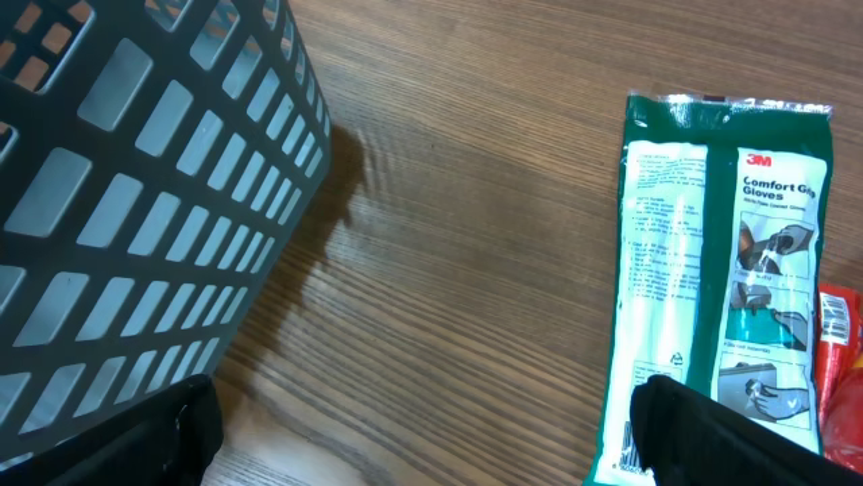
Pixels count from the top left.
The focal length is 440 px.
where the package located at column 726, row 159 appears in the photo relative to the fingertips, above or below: above
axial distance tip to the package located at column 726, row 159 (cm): 22.7
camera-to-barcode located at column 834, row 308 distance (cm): 28.3
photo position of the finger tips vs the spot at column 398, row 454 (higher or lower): higher
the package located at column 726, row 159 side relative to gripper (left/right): right
